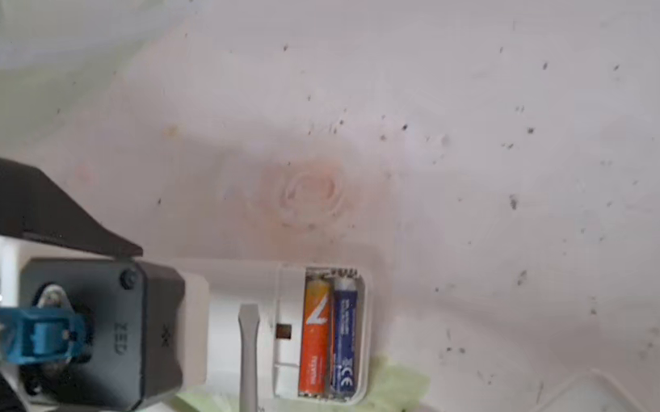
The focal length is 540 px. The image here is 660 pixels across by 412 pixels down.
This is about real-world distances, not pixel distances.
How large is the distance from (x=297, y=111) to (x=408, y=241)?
0.09 meters

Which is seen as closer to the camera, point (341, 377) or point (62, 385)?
point (62, 385)

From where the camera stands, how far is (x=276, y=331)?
20.8 cm

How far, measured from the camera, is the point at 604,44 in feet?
0.87

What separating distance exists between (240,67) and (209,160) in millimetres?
51

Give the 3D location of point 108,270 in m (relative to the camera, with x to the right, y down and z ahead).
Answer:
(-0.046, 0.012, 0.108)

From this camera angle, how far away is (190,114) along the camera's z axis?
300mm

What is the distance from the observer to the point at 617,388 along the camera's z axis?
0.20 meters

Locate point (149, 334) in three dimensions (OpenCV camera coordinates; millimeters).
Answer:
(-38, 25, 107)

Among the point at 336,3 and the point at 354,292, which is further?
the point at 336,3

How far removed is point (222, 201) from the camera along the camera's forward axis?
0.895ft

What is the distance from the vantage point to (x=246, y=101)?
0.29 meters

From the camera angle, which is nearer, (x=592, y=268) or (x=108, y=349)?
(x=108, y=349)

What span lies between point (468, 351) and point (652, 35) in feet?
0.47

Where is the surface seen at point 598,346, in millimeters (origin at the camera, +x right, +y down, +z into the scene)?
(97, 50, 211)

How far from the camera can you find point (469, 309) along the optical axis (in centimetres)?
22.6

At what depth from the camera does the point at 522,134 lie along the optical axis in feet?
0.84

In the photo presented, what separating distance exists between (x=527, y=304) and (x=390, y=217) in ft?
0.21

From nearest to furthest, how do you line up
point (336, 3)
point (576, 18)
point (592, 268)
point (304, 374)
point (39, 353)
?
point (39, 353) → point (304, 374) → point (592, 268) → point (576, 18) → point (336, 3)

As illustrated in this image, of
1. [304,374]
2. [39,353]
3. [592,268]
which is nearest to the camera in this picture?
[39,353]

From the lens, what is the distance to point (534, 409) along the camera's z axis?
7.79 inches

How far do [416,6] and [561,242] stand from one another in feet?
0.43

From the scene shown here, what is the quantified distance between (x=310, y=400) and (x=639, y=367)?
12.1 cm
